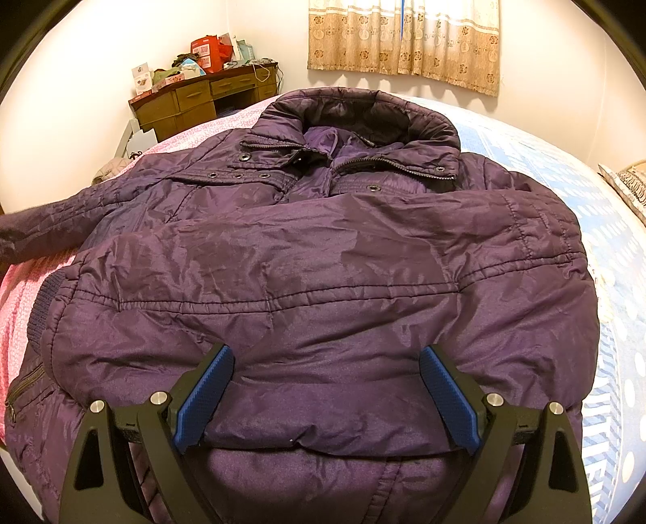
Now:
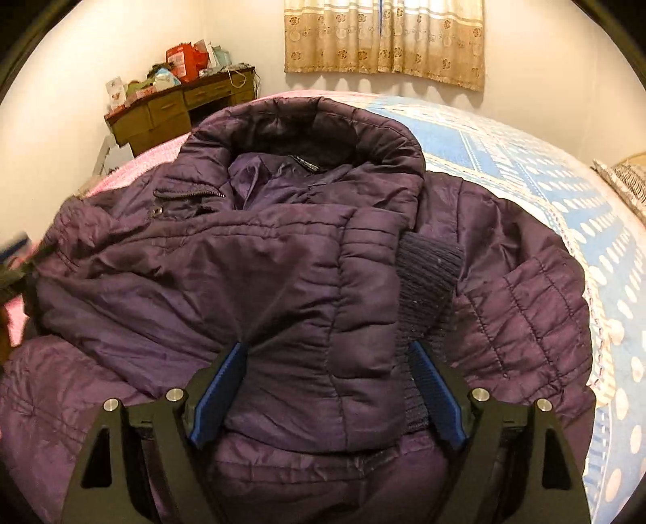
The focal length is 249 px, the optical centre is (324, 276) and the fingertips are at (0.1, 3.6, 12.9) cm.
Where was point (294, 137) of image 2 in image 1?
[352, 119]
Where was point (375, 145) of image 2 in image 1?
[425, 128]
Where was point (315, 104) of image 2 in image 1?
[374, 95]
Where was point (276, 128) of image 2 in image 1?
[339, 110]
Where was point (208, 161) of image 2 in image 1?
[289, 126]
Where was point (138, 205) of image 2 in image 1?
[218, 154]
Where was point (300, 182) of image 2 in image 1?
[366, 150]
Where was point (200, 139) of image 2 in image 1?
[279, 109]
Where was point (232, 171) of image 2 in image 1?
[308, 137]
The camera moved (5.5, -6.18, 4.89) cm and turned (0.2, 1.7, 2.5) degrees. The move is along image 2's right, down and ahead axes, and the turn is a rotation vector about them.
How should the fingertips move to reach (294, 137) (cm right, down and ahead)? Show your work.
In image 1: (352, 119)
Lens distortion: too large to triangulate
Depth: about 23.1 cm
Right of the camera: about -3.2 cm
Down from the camera: about -14.7 cm
Offset = (right, down, depth) - fingertips = (-3.2, -14.7, 23.1) - (0.1, 3.6, 12.9) = (-3.3, -18.3, 10.2) cm
Is that point where the fingertips would close? no
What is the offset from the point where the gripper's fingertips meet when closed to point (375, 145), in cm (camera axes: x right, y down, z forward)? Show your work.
In image 1: (425, 128)
Lens distortion: too large to triangulate
Depth: about 17.6 cm
Right of the camera: about 4.1 cm
Down from the camera: about -10.5 cm
Offset = (right, down, depth) - fingertips = (4.1, -10.5, 17.6) - (0.1, 3.6, 12.9) = (4.0, -14.1, 4.7) cm
Is that point where the fingertips would close? no
